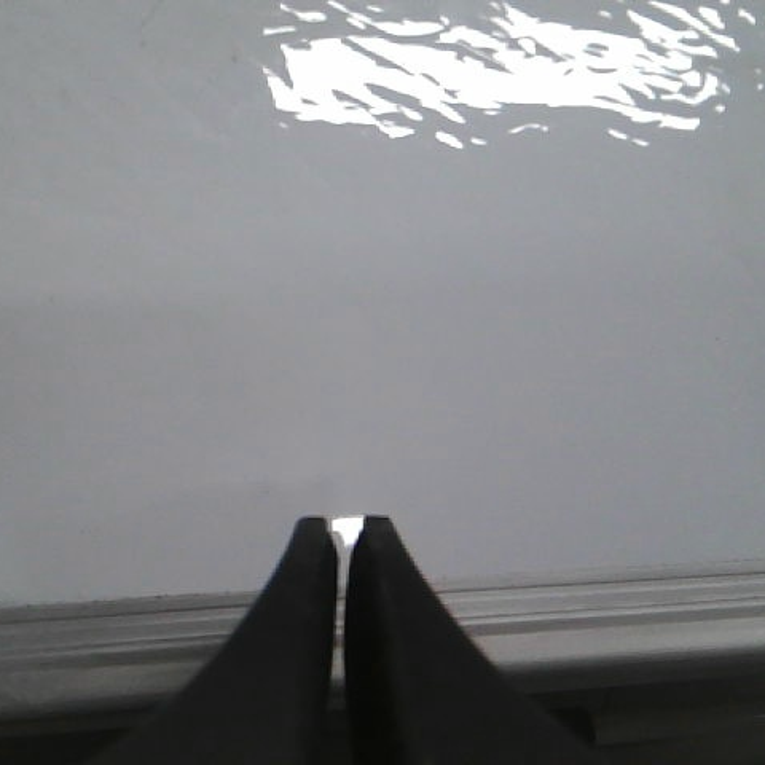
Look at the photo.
horizontal and vertical end effector correction for the ledge at (666, 614) = right 2.5 inches; down 1.2 inches
remaining end effector advance to the ledge at (666, 614) = 1.1 inches
